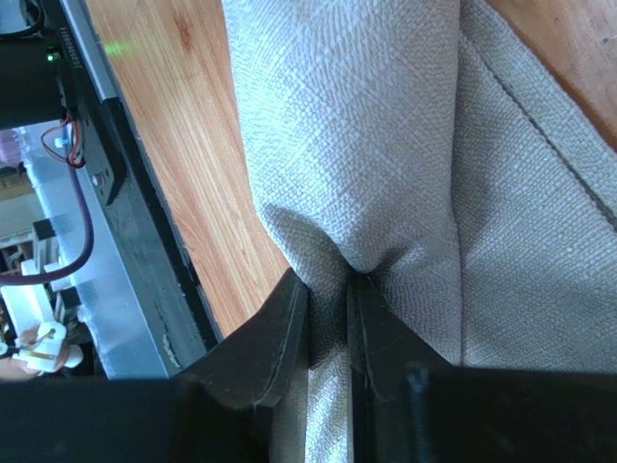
Under 4 in from my fingertips to the napkin at 364,80? Yes
